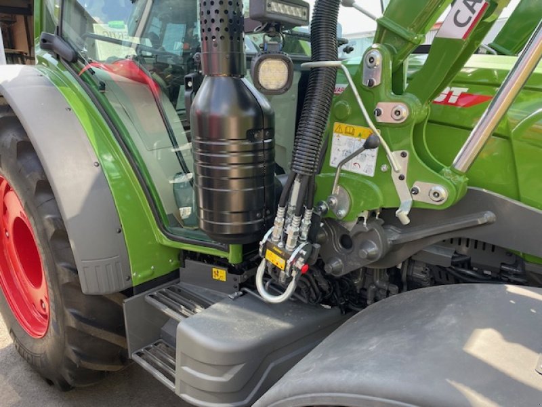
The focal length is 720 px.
The overall length of the silver metal fitting at (x=278, y=225) works out to 0.12 m.
End to end, the control lever at (x=366, y=146) spans about 0.22 m.
The real-world width of the silver metal fitting at (x=278, y=225) is close to 0.03 m.
